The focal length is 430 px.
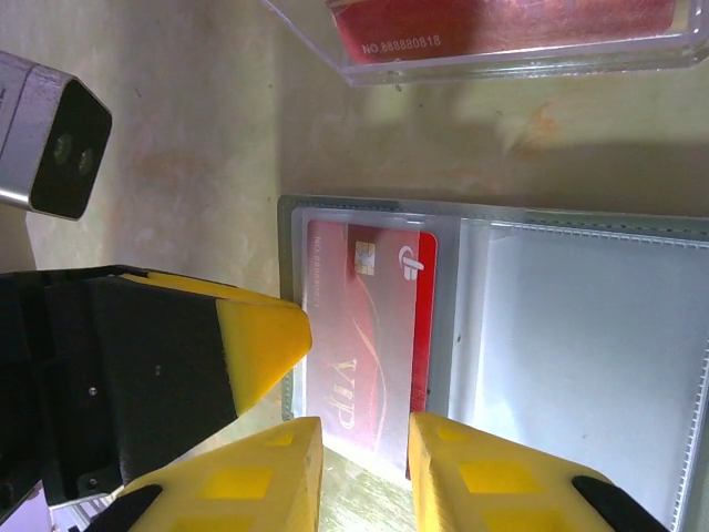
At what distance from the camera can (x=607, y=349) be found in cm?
10.6

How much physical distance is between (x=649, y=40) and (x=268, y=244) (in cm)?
15.3

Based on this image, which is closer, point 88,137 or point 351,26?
point 351,26

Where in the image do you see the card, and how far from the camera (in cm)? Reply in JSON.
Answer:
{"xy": [370, 331], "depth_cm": 14.9}

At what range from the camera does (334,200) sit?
0.168 meters

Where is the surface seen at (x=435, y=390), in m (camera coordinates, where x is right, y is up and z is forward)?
(0.025, -0.039, 0.137)

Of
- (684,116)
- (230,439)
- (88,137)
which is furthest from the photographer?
(230,439)

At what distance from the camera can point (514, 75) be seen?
0.118 metres

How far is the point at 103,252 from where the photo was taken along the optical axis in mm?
331

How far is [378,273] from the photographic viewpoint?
0.472 ft

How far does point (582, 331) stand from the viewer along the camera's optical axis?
0.358ft

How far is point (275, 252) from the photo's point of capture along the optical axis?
196 millimetres

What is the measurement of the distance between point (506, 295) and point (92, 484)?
0.427 ft

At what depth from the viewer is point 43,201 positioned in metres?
0.134

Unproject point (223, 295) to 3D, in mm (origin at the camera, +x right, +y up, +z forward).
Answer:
(-41, -9, 131)

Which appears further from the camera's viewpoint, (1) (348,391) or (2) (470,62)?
(1) (348,391)

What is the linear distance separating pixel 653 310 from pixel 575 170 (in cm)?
3.9

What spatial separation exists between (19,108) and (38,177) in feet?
0.066
